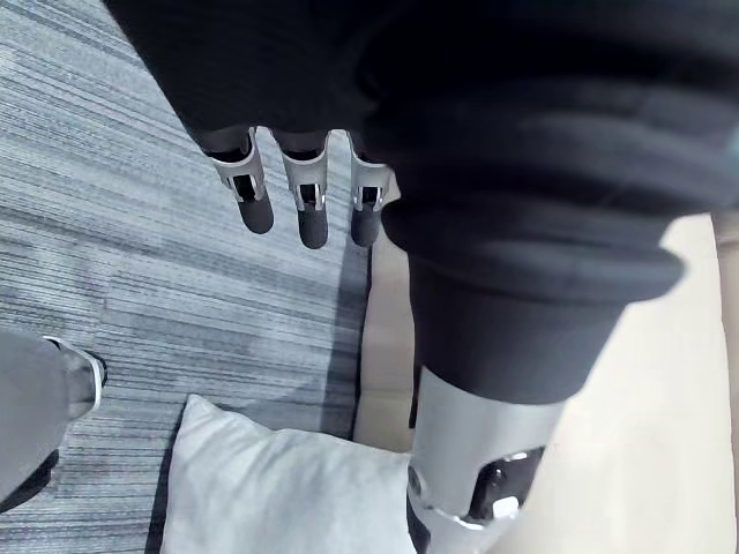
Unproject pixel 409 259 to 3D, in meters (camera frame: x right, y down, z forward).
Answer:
(0.006, -0.005, 0.065)

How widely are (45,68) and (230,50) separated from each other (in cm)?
60.2

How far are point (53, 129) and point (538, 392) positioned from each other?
617 mm

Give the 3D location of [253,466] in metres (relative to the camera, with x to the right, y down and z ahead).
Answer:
(-0.136, 0.194, 0.380)

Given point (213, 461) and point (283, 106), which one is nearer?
point (283, 106)

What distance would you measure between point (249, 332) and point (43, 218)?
0.921 feet

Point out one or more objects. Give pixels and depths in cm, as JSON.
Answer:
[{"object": "white cushion", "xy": [277, 489], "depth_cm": 35.2}]

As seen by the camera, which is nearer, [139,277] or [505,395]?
[505,395]

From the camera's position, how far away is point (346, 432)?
0.585m

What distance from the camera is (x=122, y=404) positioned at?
0.431m

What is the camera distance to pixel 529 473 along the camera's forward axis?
7.4 centimetres

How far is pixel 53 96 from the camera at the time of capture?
441mm

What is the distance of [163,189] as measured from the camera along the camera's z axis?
19.41 inches

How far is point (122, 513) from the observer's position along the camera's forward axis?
41.3 cm

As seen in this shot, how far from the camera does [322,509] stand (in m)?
0.325

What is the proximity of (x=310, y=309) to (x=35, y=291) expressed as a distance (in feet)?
1.108

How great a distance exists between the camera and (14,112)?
417 mm
